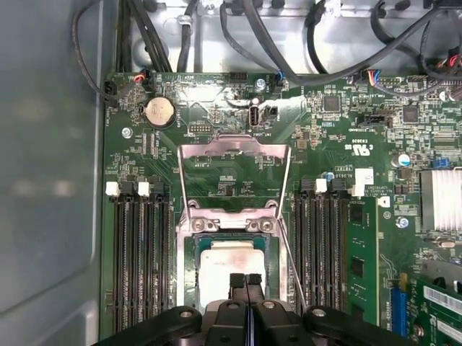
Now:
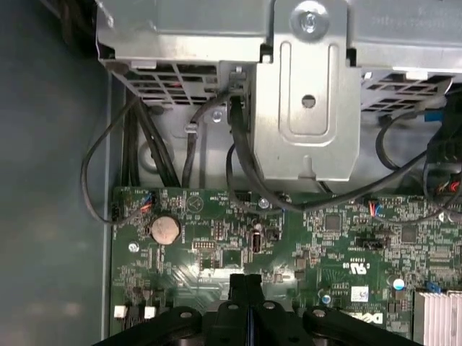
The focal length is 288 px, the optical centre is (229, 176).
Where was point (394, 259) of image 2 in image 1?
[397, 140]
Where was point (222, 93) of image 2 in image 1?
out of view
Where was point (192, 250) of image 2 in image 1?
[188, 134]
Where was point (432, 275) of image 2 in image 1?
[438, 156]
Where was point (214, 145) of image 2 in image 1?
[208, 37]
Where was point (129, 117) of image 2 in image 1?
[122, 10]
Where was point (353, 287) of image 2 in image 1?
[357, 170]
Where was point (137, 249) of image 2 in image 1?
[131, 134]
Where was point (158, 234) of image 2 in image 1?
[152, 115]
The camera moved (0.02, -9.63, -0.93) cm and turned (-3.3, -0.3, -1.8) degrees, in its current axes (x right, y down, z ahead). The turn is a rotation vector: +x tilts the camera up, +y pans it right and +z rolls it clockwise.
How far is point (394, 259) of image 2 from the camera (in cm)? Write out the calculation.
In image 1: (397, 140)
Lens distortion: small
Corrected for the turn = (397, 140) rotated by (3.3, 0.3, 1.8) degrees = (402, 128)
Parallax in y = 128 - 259 = -131 px
Pixels from centre = 128 - 176 = -48 px
Depth = (focal length · move down - pixels from centre · move ahead) / parallax = (288 · (-9.63) - (-48) · (-0.93)) / (-131) = (-2773.44 - 44.64) / (-131) = -2818.08 / (-131) = 21.5 cm
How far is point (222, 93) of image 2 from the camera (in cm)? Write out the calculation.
In image 1: out of view, so can't triangulate
Depth ≈ 18.0 cm
